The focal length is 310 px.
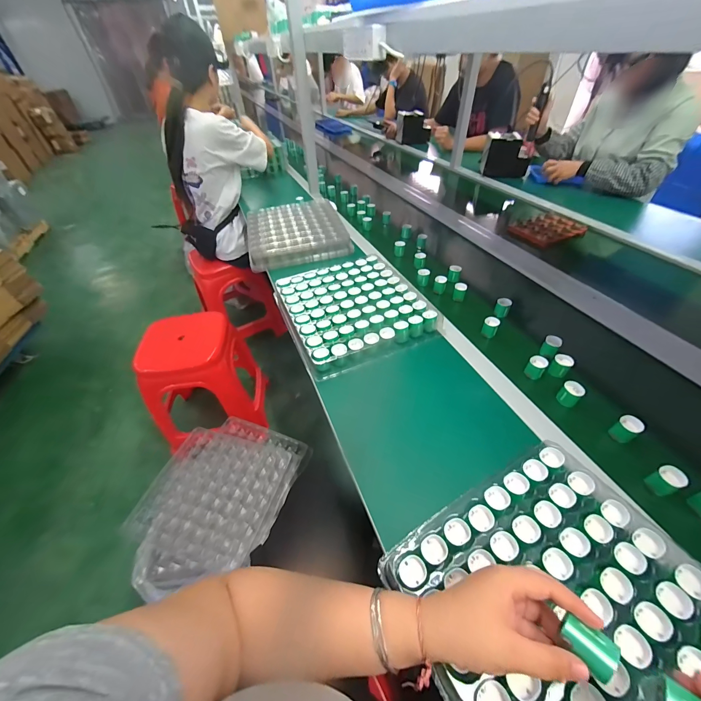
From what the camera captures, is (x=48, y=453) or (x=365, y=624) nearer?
(x=365, y=624)

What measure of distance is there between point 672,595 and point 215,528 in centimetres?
83.5

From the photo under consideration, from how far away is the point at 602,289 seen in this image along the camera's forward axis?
1320 mm

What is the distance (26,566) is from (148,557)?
0.67 metres

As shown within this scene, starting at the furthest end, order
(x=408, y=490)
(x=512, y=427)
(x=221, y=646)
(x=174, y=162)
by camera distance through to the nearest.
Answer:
(x=174, y=162)
(x=408, y=490)
(x=512, y=427)
(x=221, y=646)

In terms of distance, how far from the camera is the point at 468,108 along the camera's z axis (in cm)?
133.7

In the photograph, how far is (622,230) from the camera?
1.26 meters

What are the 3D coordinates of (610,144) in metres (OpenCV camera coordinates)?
(1.039, -0.822, 1.226)

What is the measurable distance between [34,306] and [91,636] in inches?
79.46

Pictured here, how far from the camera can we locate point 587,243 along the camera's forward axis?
4.453 feet

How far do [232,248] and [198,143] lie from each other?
39.7cm

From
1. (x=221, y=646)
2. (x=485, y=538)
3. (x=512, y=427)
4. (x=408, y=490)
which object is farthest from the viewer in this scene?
(x=408, y=490)

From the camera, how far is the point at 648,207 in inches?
46.78

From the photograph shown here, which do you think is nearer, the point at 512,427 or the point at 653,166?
the point at 512,427

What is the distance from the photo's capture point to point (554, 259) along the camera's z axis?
1.48 metres

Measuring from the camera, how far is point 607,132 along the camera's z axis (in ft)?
4.06

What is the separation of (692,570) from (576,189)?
1.47m

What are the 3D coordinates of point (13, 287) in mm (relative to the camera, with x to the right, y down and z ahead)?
(-1655, -307, 1507)

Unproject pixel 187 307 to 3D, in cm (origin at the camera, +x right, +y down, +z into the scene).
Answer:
(-111.3, -29.2, 209.9)

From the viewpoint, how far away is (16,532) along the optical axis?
1.10 metres

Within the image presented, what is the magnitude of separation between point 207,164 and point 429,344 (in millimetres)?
1152

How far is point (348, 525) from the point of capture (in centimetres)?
58.4

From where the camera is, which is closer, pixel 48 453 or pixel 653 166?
pixel 653 166
